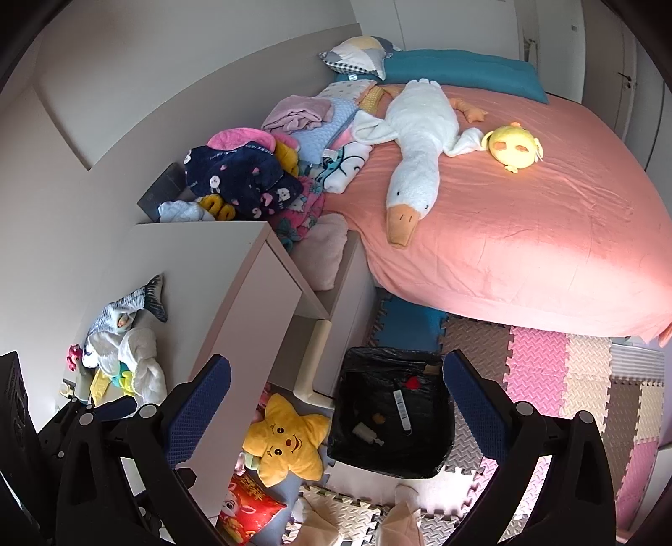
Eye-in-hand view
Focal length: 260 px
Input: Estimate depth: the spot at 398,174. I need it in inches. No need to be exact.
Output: 25in
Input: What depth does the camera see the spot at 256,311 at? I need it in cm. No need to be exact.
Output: 36cm
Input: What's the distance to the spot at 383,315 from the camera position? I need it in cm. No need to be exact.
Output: 104cm
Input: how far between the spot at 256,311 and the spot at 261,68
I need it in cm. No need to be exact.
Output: 106cm
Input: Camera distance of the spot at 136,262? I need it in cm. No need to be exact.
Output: 42cm
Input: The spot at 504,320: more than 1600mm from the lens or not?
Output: no
